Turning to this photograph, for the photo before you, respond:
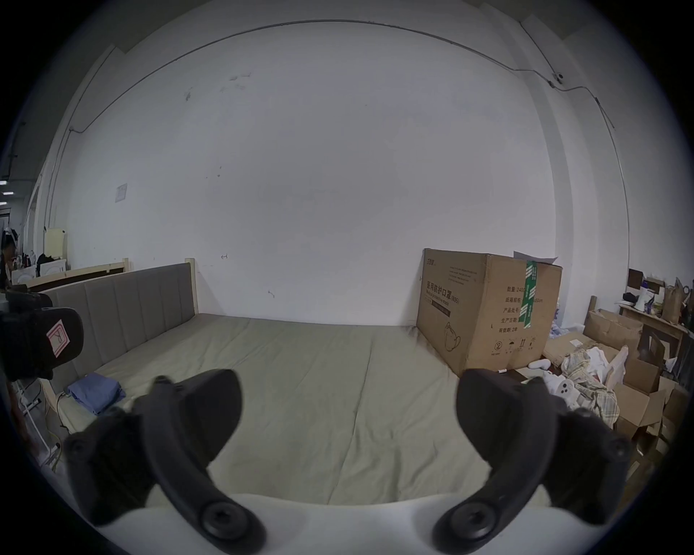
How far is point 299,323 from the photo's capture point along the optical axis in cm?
119.7

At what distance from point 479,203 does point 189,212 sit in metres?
1.987

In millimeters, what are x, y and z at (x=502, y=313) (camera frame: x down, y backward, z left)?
(136, -632, -594)

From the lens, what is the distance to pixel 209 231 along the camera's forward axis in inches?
44.73

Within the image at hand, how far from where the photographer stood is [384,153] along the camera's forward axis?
110.4cm

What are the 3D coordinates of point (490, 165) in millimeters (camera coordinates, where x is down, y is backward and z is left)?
(-812, -1102, -1041)

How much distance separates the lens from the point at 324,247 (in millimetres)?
1186

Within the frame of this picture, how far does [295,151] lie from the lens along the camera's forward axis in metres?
1.087

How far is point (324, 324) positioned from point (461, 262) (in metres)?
0.837

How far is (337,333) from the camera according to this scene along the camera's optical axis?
1.095m

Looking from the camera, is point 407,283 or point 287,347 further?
point 407,283

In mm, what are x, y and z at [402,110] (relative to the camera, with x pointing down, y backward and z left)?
(-1131, -1049, -378)

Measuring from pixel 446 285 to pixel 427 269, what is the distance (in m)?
0.253

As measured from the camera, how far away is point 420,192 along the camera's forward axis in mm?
1147

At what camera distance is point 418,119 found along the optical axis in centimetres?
105.9

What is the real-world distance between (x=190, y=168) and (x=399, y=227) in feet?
4.993

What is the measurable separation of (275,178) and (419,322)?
49.30 inches

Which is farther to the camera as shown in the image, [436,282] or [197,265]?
[197,265]

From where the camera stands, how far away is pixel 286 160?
109.5 cm

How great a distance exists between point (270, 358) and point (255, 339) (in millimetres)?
205
